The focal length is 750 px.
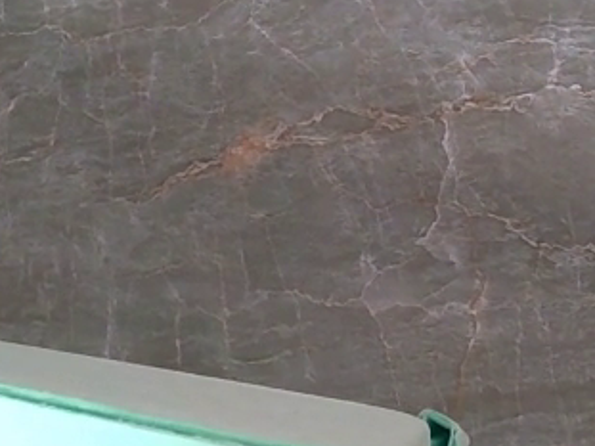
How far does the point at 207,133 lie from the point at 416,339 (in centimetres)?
9.2

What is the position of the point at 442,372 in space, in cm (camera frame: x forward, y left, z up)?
(20.2, -4.0, -4.1)

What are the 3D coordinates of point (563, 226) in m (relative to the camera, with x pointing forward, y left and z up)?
(0.206, -0.076, -0.001)

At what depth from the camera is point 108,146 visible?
24.9 cm

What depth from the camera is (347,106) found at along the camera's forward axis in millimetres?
234

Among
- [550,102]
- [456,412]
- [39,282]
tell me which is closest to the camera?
[456,412]

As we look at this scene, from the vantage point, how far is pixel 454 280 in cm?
20.9

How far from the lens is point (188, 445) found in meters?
0.100

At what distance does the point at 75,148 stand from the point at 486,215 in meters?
0.131

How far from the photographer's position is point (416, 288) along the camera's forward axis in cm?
21.1

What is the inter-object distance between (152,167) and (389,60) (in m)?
0.080

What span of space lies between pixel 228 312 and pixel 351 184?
2.06 inches

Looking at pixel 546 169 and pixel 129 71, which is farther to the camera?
pixel 129 71

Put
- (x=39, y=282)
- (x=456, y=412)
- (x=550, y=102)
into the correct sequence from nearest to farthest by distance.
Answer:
(x=456, y=412)
(x=550, y=102)
(x=39, y=282)

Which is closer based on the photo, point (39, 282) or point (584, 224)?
point (584, 224)

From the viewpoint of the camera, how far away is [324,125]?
23.4 cm

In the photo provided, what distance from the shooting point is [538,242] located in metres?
0.207

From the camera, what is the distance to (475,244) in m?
0.211

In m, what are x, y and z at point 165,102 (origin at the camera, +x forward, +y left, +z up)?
(0.249, 0.040, 0.037)

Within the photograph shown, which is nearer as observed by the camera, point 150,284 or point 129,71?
point 150,284

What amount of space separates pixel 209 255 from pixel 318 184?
0.039 meters

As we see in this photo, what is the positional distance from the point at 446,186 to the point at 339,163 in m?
0.033

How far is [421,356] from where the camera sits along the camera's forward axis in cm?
20.5
